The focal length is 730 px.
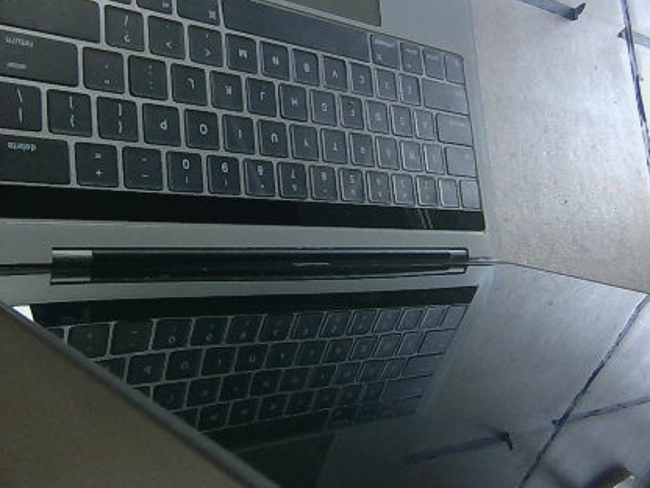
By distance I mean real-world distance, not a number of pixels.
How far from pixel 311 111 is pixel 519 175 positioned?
18.8 centimetres

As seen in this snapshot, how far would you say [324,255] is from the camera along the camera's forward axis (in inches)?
13.26

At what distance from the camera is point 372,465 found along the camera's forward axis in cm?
14.1

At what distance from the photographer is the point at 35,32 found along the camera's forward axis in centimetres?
25.4

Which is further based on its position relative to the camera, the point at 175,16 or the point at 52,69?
the point at 175,16

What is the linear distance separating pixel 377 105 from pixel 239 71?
0.088 m

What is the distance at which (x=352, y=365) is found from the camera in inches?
7.09

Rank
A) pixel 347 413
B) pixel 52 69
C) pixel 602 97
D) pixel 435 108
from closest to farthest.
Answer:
pixel 347 413, pixel 52 69, pixel 435 108, pixel 602 97

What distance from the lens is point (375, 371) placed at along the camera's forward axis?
0.181 meters

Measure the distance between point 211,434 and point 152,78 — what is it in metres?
0.194

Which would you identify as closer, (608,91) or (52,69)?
(52,69)

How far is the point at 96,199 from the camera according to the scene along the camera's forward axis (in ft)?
0.859

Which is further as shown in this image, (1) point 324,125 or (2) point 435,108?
(2) point 435,108

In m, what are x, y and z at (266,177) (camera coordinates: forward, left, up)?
(0.319, 0.026, 0.029)

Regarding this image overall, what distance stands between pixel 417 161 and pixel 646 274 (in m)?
0.285

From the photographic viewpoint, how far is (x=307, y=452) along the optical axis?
0.131 meters

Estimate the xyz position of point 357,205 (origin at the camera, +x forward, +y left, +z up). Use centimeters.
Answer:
(35.5, -1.5, 1.9)

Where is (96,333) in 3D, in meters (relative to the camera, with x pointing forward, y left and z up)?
(0.157, 0.050, -0.020)

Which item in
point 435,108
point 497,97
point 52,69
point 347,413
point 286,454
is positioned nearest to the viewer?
point 286,454

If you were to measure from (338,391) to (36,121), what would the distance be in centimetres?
15.5

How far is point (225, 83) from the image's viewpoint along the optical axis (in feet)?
1.018

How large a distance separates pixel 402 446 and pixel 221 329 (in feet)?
0.171

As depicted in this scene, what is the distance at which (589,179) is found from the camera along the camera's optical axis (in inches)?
21.32
